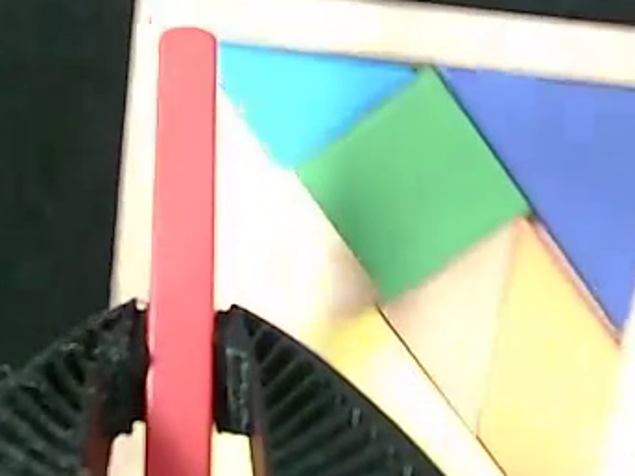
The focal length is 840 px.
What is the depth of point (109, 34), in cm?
19.5
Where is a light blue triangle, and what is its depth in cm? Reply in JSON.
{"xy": [299, 100], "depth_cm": 18.7}
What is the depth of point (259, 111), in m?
0.188
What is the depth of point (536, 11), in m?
0.177
